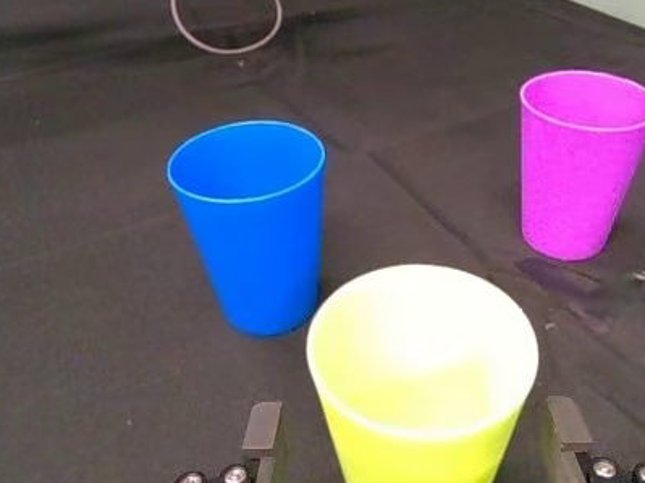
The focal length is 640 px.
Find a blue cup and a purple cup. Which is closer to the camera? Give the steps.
Blue cup: at (246, 180), depth ≈ 29.6 cm
Purple cup: at (566, 104), depth ≈ 33.0 cm
Compare the depths: 29.6 < 33.0
Closer to the camera: blue cup
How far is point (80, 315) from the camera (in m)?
0.303
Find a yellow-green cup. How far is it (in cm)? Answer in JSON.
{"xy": [422, 354], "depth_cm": 20.7}
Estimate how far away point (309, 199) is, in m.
0.252
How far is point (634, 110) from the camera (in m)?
0.312
